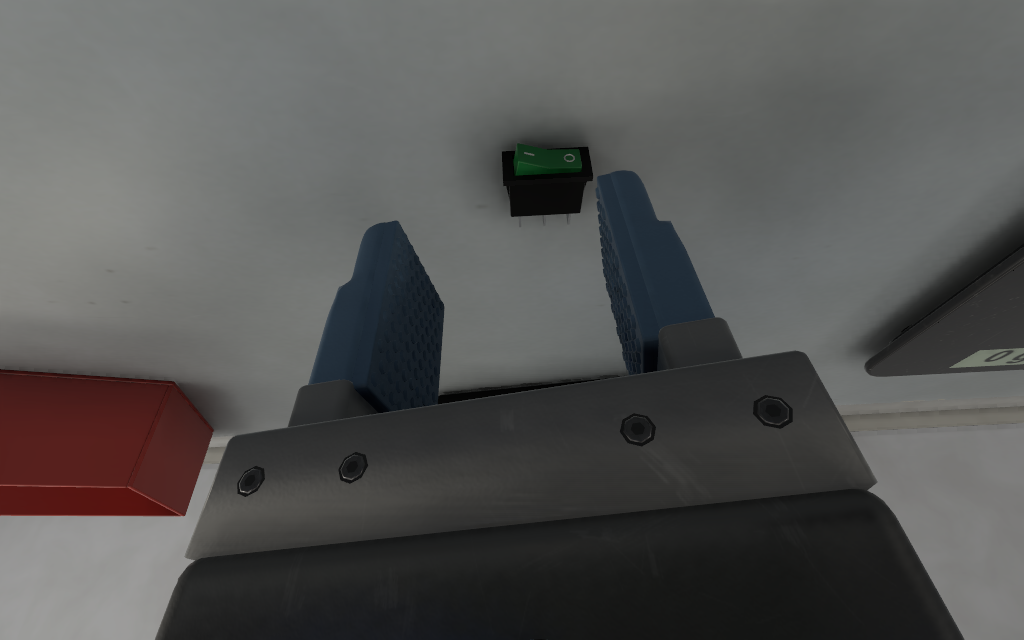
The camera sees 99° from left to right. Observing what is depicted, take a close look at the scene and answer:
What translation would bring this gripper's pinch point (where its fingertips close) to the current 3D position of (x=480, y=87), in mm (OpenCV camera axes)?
(-9, -53, 11)

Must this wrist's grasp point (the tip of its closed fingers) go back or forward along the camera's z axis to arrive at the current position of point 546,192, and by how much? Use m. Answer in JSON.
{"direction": "forward", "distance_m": 0.032}

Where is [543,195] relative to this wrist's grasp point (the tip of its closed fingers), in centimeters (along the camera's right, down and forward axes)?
(1.2, -2.5, 3.3)

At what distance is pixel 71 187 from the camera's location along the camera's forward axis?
0.166 m

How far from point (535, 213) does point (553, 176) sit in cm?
2.1

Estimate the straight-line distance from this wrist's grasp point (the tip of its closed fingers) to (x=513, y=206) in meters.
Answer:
0.044

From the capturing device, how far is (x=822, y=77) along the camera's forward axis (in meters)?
0.142

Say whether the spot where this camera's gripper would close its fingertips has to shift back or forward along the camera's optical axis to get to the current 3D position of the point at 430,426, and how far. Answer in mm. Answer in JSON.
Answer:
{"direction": "back", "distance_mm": 60}

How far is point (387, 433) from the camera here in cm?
7.0

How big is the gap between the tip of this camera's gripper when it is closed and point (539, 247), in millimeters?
77

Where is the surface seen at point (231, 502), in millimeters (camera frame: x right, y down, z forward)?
(-44, 29, 69)

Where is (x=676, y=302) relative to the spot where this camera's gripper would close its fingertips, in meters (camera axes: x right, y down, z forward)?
(0.031, 0.017, -0.049)

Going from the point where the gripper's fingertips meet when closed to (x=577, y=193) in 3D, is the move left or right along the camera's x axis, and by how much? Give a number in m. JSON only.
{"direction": "right", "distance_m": 0.025}

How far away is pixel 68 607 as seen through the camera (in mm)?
2275

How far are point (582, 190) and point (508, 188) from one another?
1.07 inches

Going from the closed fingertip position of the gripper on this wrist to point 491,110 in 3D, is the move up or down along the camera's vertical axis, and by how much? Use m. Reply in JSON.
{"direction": "up", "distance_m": 0.049}

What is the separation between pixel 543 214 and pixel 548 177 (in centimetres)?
2.0

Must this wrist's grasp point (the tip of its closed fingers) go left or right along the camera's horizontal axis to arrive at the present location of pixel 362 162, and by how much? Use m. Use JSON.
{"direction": "left", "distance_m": 0.054}

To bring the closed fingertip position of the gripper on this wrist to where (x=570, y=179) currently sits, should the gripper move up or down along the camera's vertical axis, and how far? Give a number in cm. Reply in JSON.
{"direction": "up", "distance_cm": 2.8}

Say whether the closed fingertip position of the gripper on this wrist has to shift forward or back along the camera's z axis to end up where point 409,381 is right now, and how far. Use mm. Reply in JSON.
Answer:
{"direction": "back", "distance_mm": 22}
